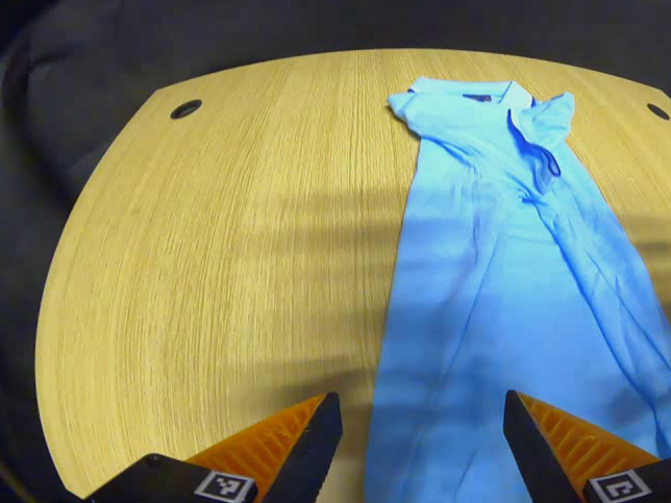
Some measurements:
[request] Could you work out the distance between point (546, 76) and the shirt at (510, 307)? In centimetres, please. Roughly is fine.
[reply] Approximately 49 cm.
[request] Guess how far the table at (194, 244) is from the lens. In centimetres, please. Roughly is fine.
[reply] Approximately 32 cm.
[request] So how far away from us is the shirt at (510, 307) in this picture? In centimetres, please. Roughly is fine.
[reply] Approximately 23 cm.
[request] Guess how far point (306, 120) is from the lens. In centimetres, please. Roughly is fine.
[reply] Approximately 40 cm.
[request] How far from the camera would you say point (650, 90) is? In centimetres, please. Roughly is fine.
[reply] Approximately 40 cm.
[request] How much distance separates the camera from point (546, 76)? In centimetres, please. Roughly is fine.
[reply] Approximately 41 cm.
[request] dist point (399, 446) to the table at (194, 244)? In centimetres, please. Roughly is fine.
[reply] Approximately 28 cm.
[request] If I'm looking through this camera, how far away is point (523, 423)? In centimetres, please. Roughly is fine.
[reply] Approximately 10 cm.
